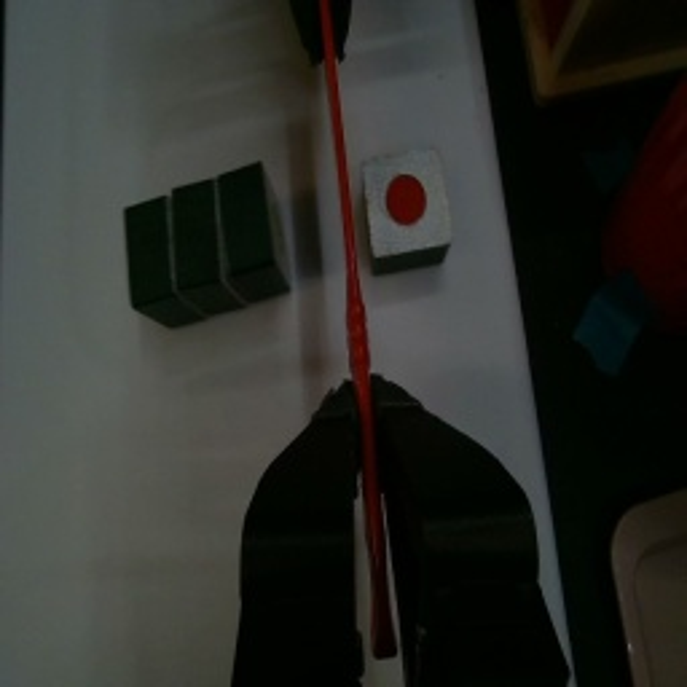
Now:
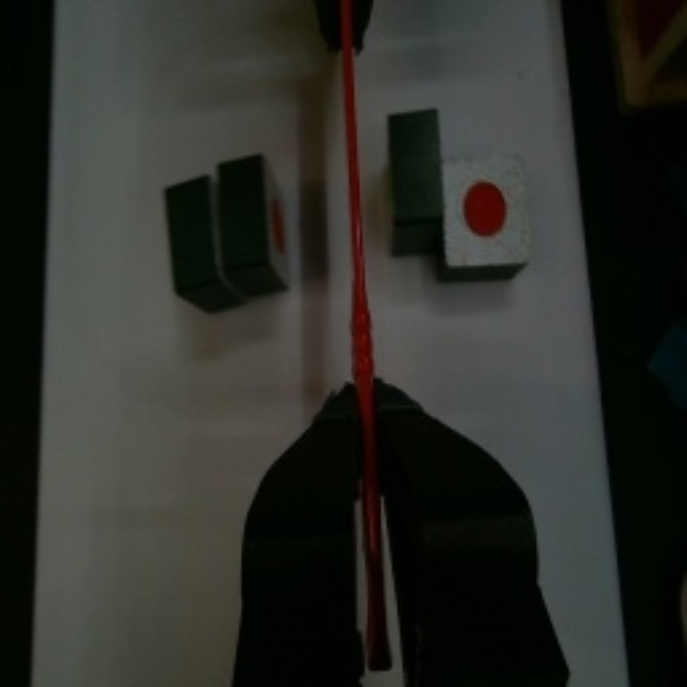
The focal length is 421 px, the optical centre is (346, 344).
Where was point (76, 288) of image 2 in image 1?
[1, 311]
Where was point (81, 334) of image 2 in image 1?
[8, 355]
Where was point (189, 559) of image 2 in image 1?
[121, 565]
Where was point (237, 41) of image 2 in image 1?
[153, 58]
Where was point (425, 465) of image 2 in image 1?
on the gripper
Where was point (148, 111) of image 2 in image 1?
[69, 132]
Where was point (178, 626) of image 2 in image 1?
[112, 634]
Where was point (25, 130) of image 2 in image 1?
out of view
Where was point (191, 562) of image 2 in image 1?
[124, 567]
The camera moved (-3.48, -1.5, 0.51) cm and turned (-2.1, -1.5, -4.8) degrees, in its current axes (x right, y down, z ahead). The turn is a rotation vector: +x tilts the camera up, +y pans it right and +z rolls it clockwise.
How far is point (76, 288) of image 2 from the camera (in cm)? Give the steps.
In image 1: (1, 311)
Lens distortion: small, but non-square pixels can throw off triangulation
Depth by eye ≈ 23.5 cm
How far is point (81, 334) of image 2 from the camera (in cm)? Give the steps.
In image 1: (8, 355)
Lens distortion: small
Without the rotation = (8, 355) rotated by (2.1, 1.5, 4.8) degrees = (26, 312)
Disparity in x = 26 − 81 = -55 px
Pixels from centre = 26 − 346 = -320 px
Depth = (focal length × move right − pixels from centre × move ahead) ÷ disparity = (421 × (-3.48) − (-320) × 0.51) ÷ (-55) = (-1465.08 − (-163.2)) ÷ (-55) = -1301.88 ÷ (-55) = 23.7 cm
